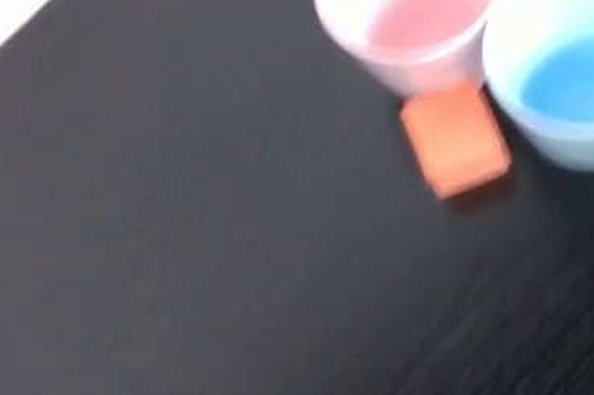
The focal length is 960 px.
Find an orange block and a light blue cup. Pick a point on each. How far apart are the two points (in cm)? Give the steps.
Orange block: pixel (453, 129), depth ≈ 42.8 cm
Light blue cup: pixel (586, 32), depth ≈ 43.8 cm
Difference across the image ≈ 7.5 cm
Depth difference = 43.8 - 42.8 = 1.0 cm
Distance = √(difference across the image² + depth difference²) = √(7.5² + 1.0²) = 7.6 cm
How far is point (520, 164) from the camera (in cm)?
46.3
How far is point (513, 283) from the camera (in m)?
0.443
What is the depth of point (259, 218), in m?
0.475
